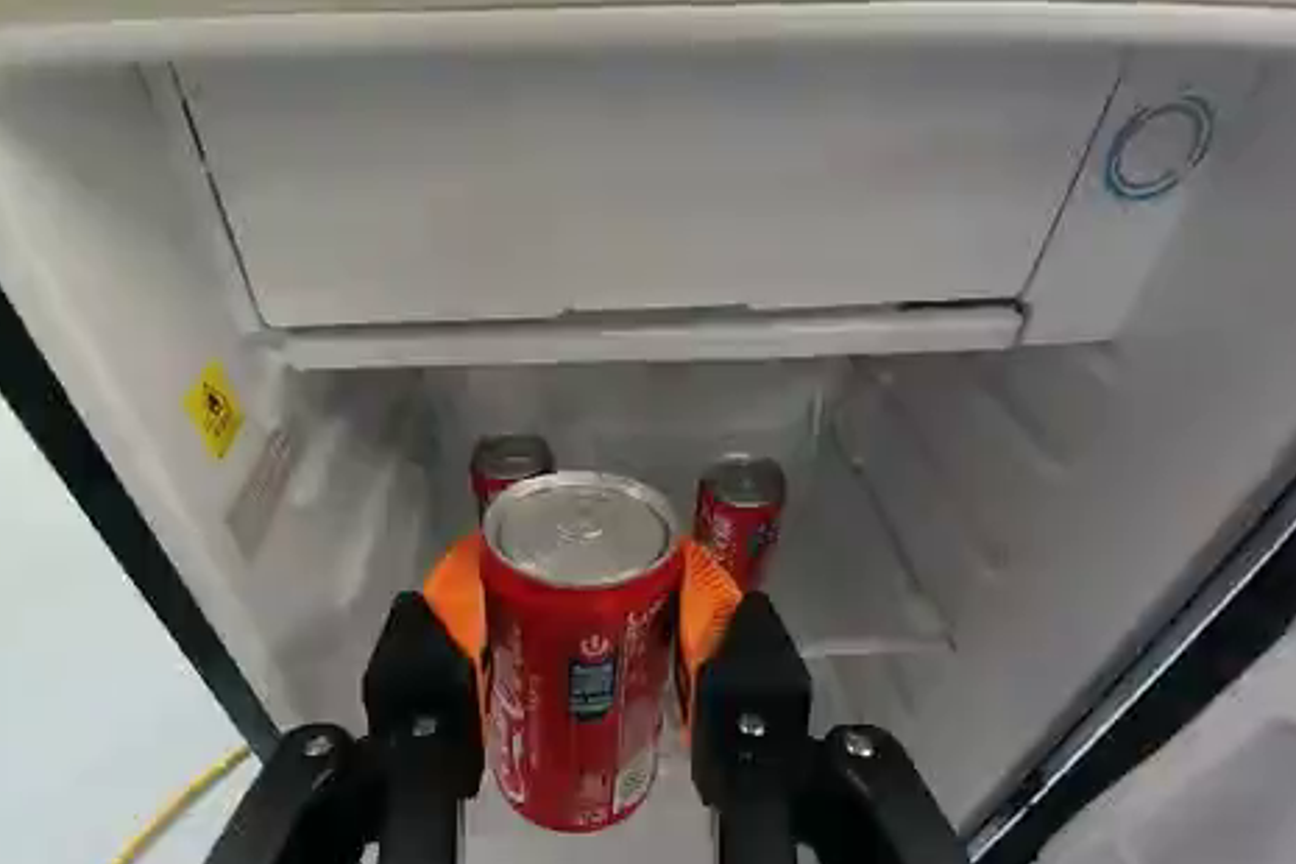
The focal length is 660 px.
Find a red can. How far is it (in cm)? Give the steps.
Location: (739, 503)
Edge pixels: (697, 513), (779, 528)
Size in pixels = √((779 − 697)² + (528 − 513)²) = 83 px
Real size ≈ 5.4 cm
Distance from the camera = focal length × real size ÷ size in pixels = 660 × 5.4 ÷ 83 = 42.9 cm
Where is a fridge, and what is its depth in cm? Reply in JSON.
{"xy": [1013, 210], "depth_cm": 26.6}
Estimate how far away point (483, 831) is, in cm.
70.4
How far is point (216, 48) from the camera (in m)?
0.150
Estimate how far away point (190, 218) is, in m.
0.244
